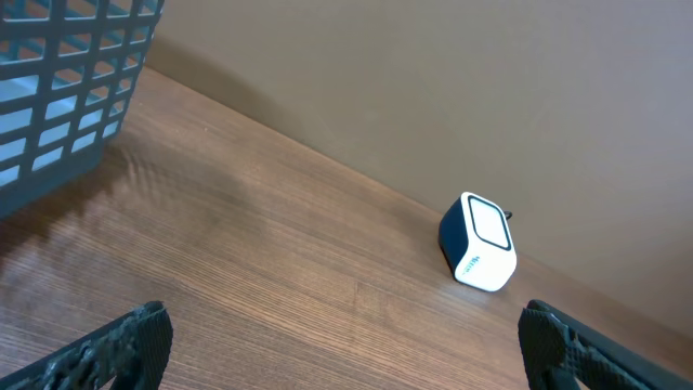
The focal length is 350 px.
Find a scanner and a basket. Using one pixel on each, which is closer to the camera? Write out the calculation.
Scanner: pixel (476, 241), depth ≈ 47.7 cm
Basket: pixel (65, 87), depth ≈ 22.2 cm
Comparison: 22.2 < 47.7
Answer: basket
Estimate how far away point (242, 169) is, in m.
0.460
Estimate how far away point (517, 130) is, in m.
0.574
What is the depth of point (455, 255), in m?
0.497
